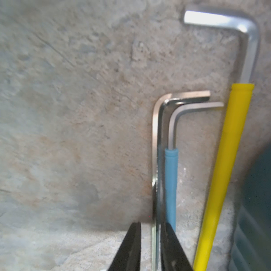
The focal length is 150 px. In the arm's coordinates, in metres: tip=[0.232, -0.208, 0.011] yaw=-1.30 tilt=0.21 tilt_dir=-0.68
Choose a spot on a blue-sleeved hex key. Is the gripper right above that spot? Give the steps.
Blue-sleeved hex key: at (170, 182)
Going straight down, the gripper lands at: (153, 223)
Offset right in the picture ≈ 0.009 m
Offset up in the picture ≈ 0.029 m
Picture right, in the arm's axes = (cos(yaw), sin(yaw)) = (cos(-1.30), sin(-1.30)) = (0.267, -0.964)
Picture up, in the arm's axes = (-sin(yaw), cos(yaw)) = (0.964, 0.267)
Move = offset right × picture right + offset up × picture up = 0.009 × (0.267, -0.964) + 0.029 × (0.964, 0.267) = (0.030, -0.001) m
New position = tip + move = (0.232, -0.208) + (0.030, -0.001) = (0.262, -0.209) m
Length of the move = √(0.030² + (-0.001)²) = 0.030 m
Lined up (within 0.02 m)? 0.030 ≥ 0.02, so no
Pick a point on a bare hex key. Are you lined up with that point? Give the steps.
Bare hex key: at (155, 164)
Going straight down, the gripper lands at: (153, 223)
Offset right in the picture ≈ 0.001 m
Offset up in the picture ≈ 0.039 m
Picture right, in the arm's axes = (cos(yaw), sin(yaw)) = (cos(-1.30), sin(-1.30)) = (0.267, -0.964)
Picture up, in the arm's axes = (-sin(yaw), cos(yaw)) = (0.964, 0.267)
Move = offset right × picture right + offset up × picture up = 0.001 × (0.267, -0.964) + 0.039 × (0.964, 0.267) = (0.038, 0.009) m
New position = tip + move = (0.232, -0.208) + (0.038, 0.009) = (0.270, -0.199) m
Length of the move = √(0.038² + 0.009²) = 0.039 m
Lined up (within 0.02 m)? 0.039 ≥ 0.02, so no
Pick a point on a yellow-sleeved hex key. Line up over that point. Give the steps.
Yellow-sleeved hex key: at (227, 164)
Going straight down, the gripper lands at: (153, 223)
Offset right in the picture ≈ 0.038 m
Offset up in the picture ≈ 0.040 m
Picture right, in the arm's axes = (cos(yaw), sin(yaw)) = (cos(-1.30), sin(-1.30)) = (0.267, -0.964)
Picture up, in the arm's axes = (-sin(yaw), cos(yaw)) = (0.964, 0.267)
Move = offset right × picture right + offset up × picture up = 0.038 × (0.267, -0.964) + 0.040 × (0.964, 0.267) = (0.049, -0.026) m
New position = tip + move = (0.232, -0.208) + (0.049, -0.026) = (0.281, -0.234) m
Length of the move = √(0.049² + (-0.026)²) = 0.055 m
Already lined up (within 0.02 m)? 0.055 ≥ 0.02, so no
